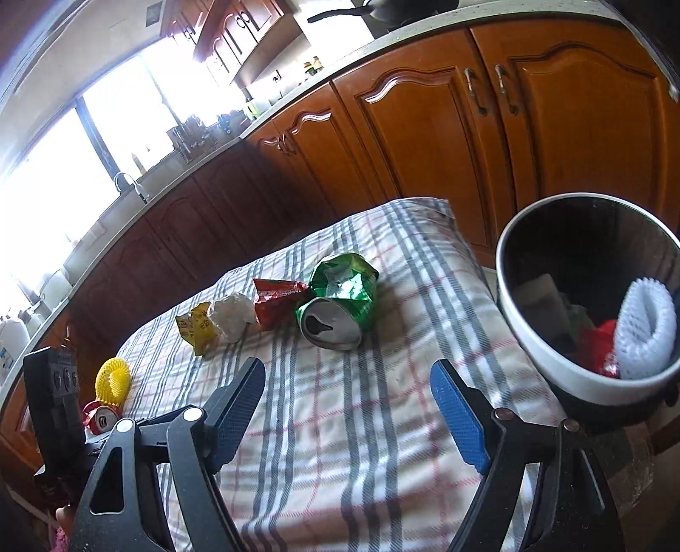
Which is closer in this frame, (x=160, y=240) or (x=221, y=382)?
(x=221, y=382)

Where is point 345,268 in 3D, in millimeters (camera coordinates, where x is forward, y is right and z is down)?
(241, 0, -21)

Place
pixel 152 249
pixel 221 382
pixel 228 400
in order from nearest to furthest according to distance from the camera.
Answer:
1. pixel 228 400
2. pixel 221 382
3. pixel 152 249

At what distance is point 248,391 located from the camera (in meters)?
0.095

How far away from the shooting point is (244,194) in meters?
1.382

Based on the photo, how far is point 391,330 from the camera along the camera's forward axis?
20.8 cm

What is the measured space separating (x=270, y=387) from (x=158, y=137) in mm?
2161

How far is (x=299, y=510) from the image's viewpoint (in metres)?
0.116

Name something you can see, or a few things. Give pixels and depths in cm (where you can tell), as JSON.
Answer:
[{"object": "white-rimmed bin", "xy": [565, 374]}, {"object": "yellow foam net", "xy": [113, 378]}, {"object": "red can", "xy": [100, 418]}, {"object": "green can", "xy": [340, 302], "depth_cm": 19.4}, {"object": "white foam net", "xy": [646, 331]}]

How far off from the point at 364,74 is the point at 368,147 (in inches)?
10.00

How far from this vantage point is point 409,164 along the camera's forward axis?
688 millimetres

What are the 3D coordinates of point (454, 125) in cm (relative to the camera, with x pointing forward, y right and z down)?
(48.9, 25.6, -39.3)

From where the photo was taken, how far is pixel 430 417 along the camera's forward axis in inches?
5.67

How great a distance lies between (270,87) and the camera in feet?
4.858

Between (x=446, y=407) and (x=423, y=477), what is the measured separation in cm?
5.9

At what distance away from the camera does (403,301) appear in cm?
21.6

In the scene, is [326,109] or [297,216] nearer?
[326,109]

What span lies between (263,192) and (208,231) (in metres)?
0.399
